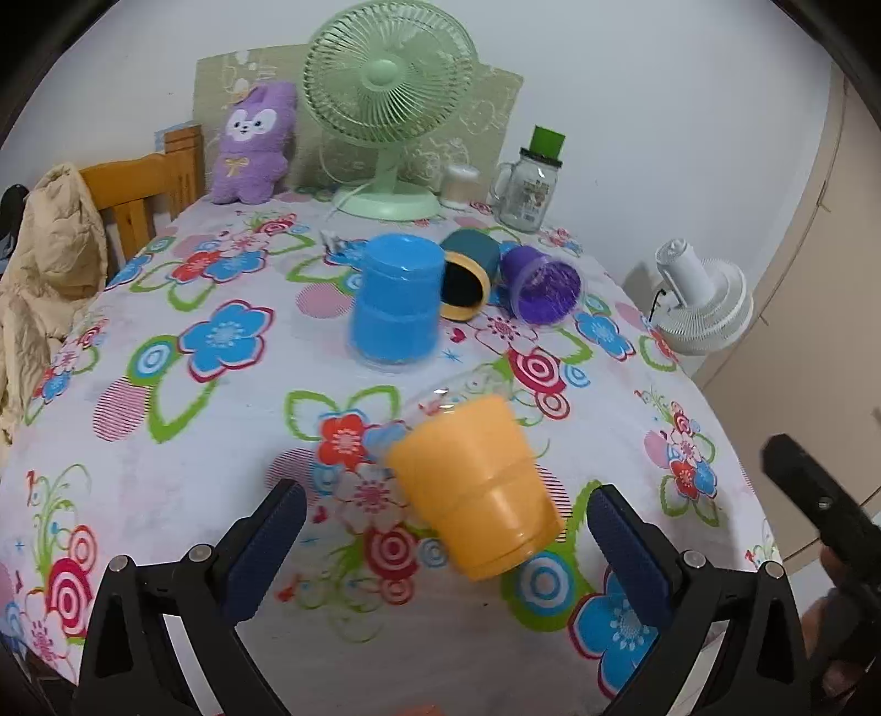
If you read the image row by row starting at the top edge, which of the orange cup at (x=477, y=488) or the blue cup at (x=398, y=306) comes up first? the blue cup
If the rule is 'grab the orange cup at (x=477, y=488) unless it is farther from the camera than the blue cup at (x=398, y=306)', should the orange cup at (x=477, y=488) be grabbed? yes
